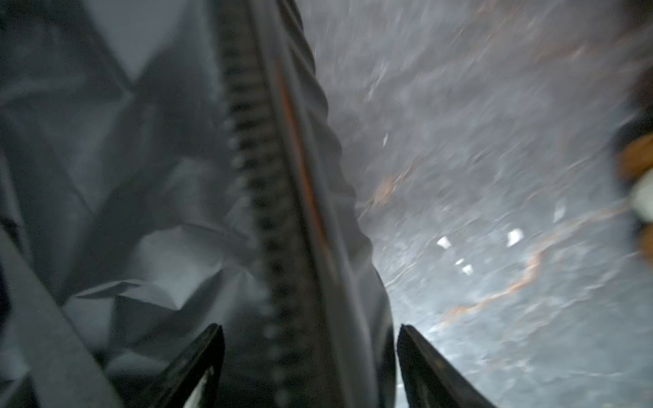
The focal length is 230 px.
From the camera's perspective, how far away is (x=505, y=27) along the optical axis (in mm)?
167

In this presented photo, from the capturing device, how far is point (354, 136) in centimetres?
18.4

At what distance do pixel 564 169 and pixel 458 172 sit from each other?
0.220 ft

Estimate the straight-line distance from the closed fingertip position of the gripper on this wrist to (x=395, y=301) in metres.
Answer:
0.104

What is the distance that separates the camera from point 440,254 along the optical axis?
0.172 m

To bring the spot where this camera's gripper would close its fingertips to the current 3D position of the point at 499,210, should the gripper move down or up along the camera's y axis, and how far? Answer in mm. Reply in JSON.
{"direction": "up", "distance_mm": 46}

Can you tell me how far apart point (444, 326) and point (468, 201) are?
0.089 meters

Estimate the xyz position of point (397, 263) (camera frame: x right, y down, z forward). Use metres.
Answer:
(0.064, 0.043, 0.177)

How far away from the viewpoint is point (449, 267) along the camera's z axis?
17.1cm

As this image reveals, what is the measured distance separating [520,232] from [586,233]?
0.040 m

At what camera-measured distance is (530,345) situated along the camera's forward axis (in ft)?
0.529

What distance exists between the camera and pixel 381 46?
18.2 cm

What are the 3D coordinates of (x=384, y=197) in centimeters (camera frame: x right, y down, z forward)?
(5.4, -0.5, 17.9)

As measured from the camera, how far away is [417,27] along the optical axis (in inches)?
6.97

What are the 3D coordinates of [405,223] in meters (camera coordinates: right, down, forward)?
(0.070, 0.014, 0.176)

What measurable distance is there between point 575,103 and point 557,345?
0.157 m

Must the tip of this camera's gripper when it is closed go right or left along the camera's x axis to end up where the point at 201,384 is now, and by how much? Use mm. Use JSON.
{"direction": "left", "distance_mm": 39}

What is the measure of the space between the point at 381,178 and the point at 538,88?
0.403 ft

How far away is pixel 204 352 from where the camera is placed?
0.257 ft

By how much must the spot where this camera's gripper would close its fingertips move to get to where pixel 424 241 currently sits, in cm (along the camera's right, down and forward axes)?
(8.3, -2.4, 7.9)

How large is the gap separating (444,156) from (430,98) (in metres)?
0.043

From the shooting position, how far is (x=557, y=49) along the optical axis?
0.527ft
